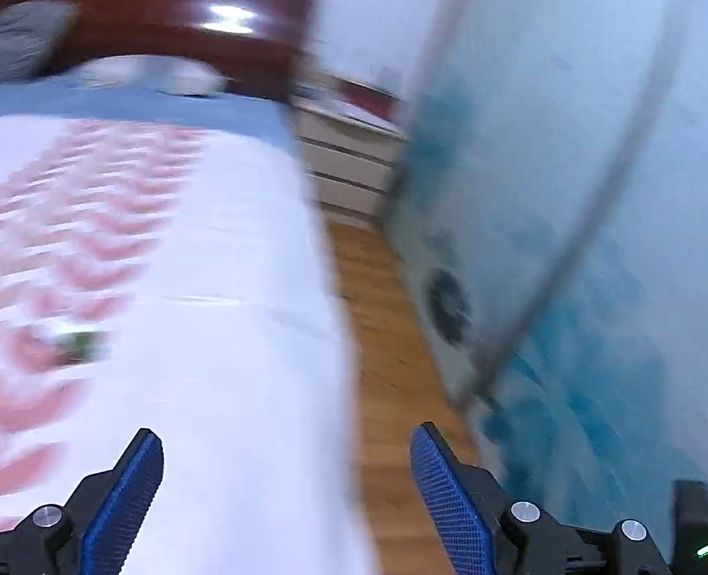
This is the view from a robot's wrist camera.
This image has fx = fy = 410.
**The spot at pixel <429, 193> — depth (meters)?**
1.683 m.

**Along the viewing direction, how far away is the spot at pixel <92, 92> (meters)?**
1.188 m.

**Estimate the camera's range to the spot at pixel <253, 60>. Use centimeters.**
164.4 cm.

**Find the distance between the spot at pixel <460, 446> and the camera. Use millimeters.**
1087 mm.

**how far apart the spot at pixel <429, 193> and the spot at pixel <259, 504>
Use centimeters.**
158.6 cm.

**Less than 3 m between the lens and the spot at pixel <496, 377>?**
Yes.

